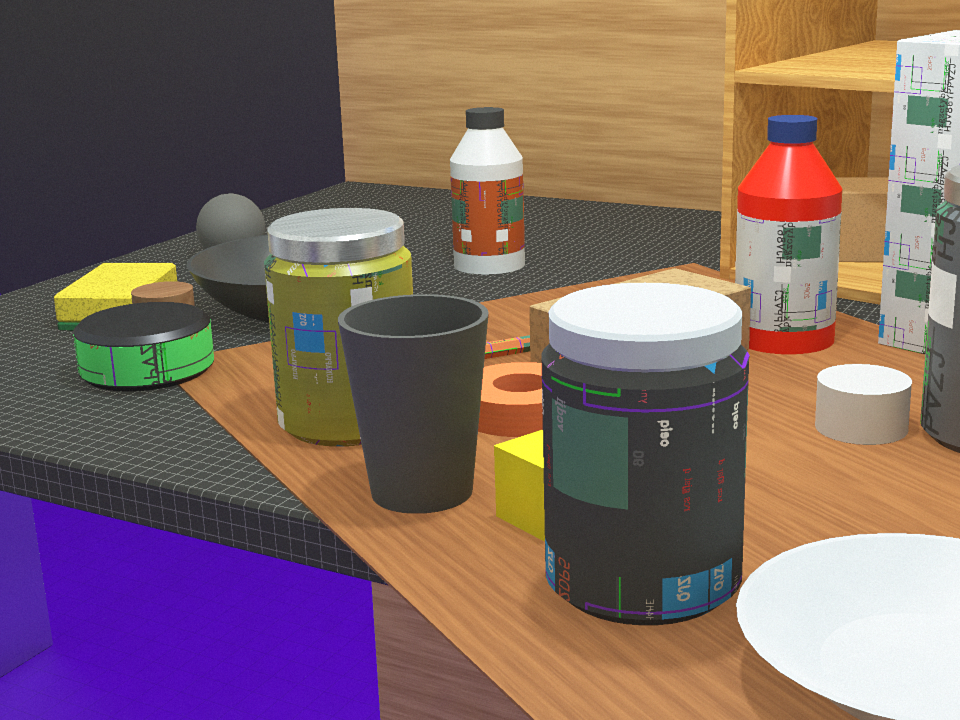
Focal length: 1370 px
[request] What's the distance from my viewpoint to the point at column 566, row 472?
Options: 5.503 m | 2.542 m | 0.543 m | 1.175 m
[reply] 0.543 m
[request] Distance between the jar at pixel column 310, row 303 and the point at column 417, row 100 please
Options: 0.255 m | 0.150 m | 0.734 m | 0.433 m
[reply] 0.734 m
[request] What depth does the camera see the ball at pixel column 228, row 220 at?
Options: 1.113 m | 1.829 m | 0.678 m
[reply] 1.113 m
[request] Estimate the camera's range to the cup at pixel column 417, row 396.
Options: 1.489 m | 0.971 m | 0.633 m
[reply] 0.633 m
